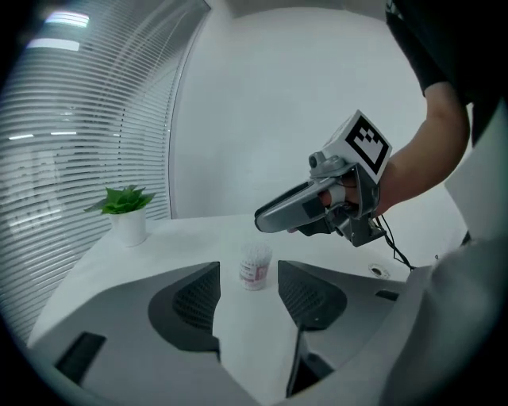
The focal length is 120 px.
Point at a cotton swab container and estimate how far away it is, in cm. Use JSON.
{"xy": [255, 265], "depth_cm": 15.6}
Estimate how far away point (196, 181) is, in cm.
70.8
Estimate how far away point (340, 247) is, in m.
0.320
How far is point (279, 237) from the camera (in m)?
0.375
